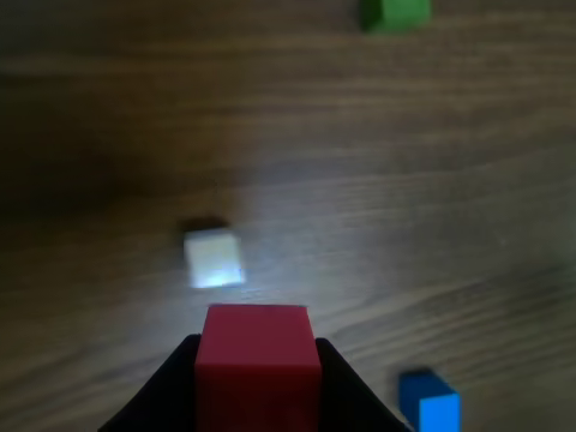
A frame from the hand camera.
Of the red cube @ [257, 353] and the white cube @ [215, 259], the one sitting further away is the white cube.
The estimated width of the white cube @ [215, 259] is 2.8 cm.
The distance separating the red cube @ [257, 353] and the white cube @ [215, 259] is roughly 13.3 cm.
